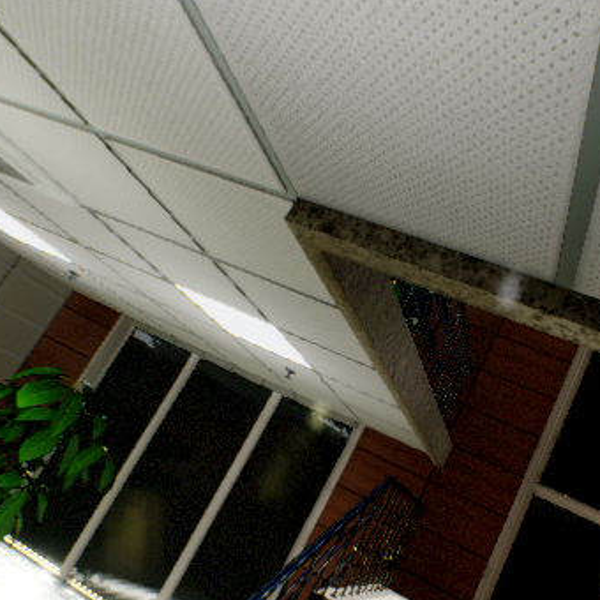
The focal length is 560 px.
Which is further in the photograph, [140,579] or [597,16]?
[140,579]

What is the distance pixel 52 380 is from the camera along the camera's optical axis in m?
6.91

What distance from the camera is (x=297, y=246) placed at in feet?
8.35

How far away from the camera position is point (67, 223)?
4718 millimetres

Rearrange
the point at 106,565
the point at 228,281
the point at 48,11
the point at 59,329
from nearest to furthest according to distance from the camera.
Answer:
1. the point at 48,11
2. the point at 228,281
3. the point at 106,565
4. the point at 59,329

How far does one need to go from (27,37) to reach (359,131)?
4.20 ft

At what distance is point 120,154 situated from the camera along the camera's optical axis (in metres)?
2.71

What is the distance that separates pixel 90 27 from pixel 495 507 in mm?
5757

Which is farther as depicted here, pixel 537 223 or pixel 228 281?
pixel 228 281

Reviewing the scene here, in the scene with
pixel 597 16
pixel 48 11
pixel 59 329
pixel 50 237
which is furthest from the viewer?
pixel 59 329

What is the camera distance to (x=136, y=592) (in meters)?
7.00

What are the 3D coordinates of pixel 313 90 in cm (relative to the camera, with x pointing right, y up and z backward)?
(5, 52, -151)

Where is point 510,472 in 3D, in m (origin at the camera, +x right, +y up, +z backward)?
(2.42, -1.97, -5.96)

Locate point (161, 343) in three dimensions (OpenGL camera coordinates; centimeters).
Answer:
(-188, -68, -854)

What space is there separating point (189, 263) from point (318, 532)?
13.0 ft

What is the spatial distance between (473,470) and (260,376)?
3027 millimetres

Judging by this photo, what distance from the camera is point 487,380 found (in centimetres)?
652

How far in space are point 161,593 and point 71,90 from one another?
246 inches

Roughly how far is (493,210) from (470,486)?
532 centimetres

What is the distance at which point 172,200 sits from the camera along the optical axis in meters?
2.90

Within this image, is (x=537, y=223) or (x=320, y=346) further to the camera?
(x=320, y=346)

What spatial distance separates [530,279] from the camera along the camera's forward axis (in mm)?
1702

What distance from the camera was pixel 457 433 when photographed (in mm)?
6360
